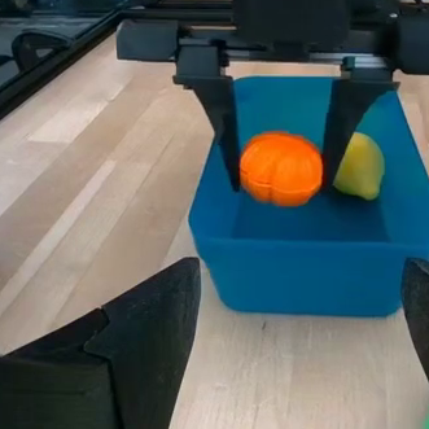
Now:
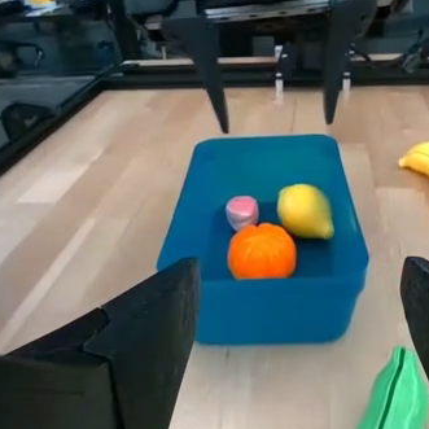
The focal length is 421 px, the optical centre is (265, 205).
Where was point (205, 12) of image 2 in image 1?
out of view
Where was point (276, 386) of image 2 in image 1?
[322, 365]
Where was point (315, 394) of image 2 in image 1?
[368, 377]
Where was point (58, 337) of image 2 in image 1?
on the gripper
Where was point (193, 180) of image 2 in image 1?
hidden
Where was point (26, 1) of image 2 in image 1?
out of view
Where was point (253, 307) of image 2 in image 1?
[302, 274]
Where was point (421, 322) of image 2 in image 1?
on the gripper
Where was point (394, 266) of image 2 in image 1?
out of view
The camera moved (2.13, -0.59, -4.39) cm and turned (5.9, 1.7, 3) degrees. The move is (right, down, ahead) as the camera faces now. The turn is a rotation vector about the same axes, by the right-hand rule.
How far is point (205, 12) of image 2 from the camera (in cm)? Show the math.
Same point in image 1: out of view, so can't triangulate
Depth ≈ 28.0 cm
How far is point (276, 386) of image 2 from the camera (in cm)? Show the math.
Same point in image 1: (322, 365)
Lens distortion: small
Corrected for the turn = (322, 365) rotated by (-5.9, -1.7, -3) degrees = (321, 413)
Parallax in x = 321 − 276 = 45 px
Pixels from centre = 321 − 265 = 56 px
Depth = (focal length × move right − pixels from centre × move ahead) / parallax = (421 × 2.13 − 56 × (-4.39)) / 45 = (896.73 − (-245.84)) / 45 = 1142.57 / 45 = 25.4 cm
